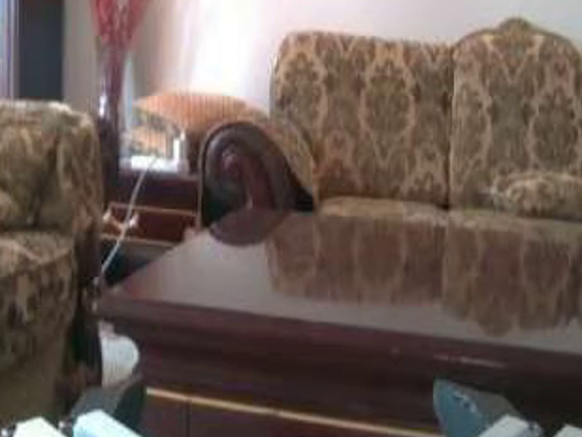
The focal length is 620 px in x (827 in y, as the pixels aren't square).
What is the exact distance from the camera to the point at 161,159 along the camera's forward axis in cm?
222.0

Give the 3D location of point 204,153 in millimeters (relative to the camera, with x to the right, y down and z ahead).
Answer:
(-295, -167, 2056)

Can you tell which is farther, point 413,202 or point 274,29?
point 274,29

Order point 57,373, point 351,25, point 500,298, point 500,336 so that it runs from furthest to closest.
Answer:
point 351,25
point 57,373
point 500,298
point 500,336

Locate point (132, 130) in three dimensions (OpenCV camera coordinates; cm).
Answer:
(-69.3, -28.9, 262.9)

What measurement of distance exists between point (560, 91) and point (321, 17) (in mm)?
1062

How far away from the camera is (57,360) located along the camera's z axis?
1.47 metres

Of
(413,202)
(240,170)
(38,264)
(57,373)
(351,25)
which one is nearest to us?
(38,264)

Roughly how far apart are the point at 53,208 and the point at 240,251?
0.63m

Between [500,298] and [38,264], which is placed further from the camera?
[38,264]

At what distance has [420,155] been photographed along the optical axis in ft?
8.19

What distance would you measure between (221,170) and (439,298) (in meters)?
1.22

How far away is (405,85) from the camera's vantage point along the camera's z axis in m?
2.53

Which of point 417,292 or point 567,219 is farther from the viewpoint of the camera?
point 567,219

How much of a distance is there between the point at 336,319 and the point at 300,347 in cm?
5.7

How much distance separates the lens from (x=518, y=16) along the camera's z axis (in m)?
2.74

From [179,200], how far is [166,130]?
0.39m

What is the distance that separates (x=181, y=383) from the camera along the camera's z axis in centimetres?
84.6

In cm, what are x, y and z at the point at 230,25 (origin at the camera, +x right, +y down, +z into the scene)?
(-29.2, -70.3, 292.0)

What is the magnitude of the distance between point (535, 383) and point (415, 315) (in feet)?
0.54

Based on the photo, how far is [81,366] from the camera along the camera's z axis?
1.53 m

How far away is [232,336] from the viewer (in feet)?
2.63

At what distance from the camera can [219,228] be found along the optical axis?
1.29m
